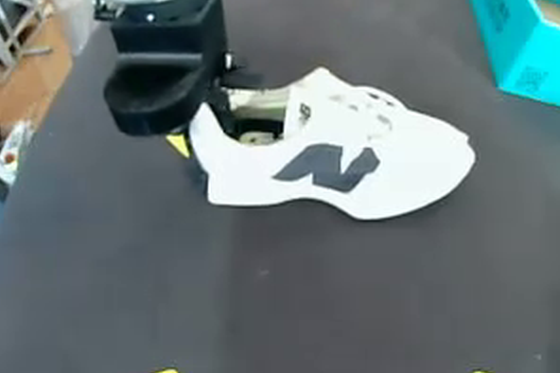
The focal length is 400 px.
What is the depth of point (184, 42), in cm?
23.1
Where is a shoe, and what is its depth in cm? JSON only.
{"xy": [333, 142], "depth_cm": 33.9}
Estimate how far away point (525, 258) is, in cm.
41.3
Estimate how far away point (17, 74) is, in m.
1.446
